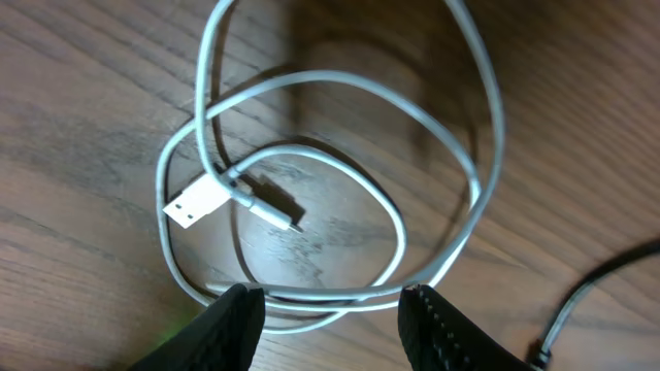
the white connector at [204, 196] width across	0.5 in
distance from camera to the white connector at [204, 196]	5.1 in
